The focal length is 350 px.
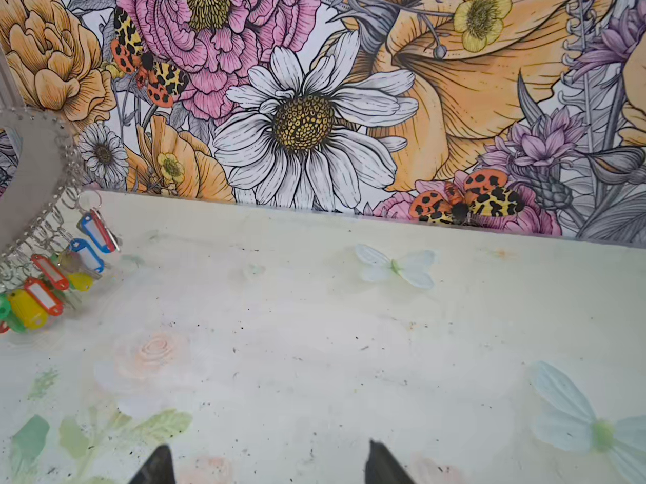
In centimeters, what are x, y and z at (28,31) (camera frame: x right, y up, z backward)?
(-55.3, 37.2, -59.2)

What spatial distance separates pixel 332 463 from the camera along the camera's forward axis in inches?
10.31

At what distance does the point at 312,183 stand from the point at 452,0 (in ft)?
0.955

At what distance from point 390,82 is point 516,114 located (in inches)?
6.59

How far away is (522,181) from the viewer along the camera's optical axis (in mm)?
550

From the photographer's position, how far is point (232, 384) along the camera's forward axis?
1.026 feet

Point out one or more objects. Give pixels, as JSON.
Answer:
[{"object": "keyring", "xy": [41, 180]}]

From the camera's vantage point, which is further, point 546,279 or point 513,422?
point 546,279

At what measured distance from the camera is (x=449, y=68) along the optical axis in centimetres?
49.9

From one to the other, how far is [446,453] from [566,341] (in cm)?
18.6

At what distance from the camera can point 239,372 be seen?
1.061ft

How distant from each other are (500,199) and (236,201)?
442 mm

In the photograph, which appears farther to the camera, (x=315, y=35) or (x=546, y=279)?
(x=315, y=35)

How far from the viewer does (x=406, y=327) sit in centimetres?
38.4

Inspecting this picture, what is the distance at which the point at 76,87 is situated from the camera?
24.66 inches

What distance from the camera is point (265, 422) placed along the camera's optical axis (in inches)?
11.21

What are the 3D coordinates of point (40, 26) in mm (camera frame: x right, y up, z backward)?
(-519, 371, -584)

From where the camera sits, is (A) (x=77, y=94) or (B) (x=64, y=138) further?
(A) (x=77, y=94)
